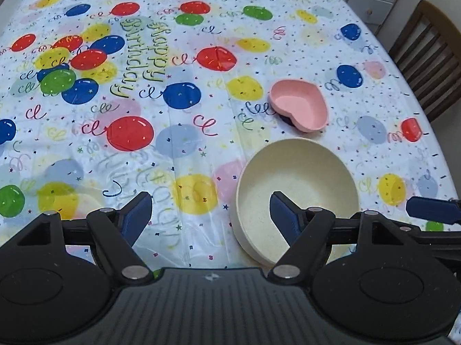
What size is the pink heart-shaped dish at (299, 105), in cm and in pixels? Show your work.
Real size ≈ 7.8 cm
Edges: (275, 82), (327, 123)
Size in the image = sqrt((327 - 275)^2 + (123 - 82)^2) = 66 px
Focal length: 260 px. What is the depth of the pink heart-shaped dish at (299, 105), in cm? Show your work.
Depth = focal length * real size / size in the image = 260 * 7.8 / 66 = 30.7 cm
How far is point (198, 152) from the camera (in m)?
0.262
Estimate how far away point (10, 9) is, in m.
0.377
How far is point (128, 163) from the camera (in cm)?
24.9
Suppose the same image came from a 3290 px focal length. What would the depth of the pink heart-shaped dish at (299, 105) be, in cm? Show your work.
Depth = focal length * real size / size in the image = 3290 * 7.8 / 66 = 388.8 cm
